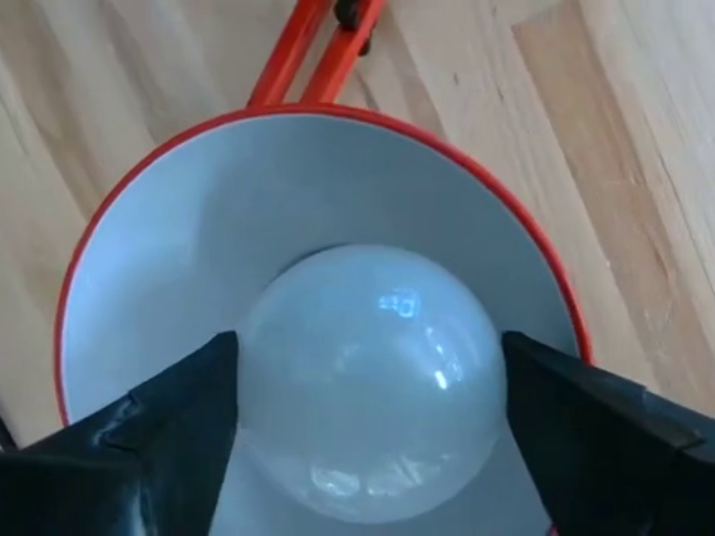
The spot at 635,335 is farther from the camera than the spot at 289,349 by 5.9 in.
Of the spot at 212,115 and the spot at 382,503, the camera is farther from the spot at 212,115.
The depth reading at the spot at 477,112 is 8.9 in.
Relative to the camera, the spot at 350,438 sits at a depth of 3.5 in.
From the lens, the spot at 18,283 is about 9.4 in away.
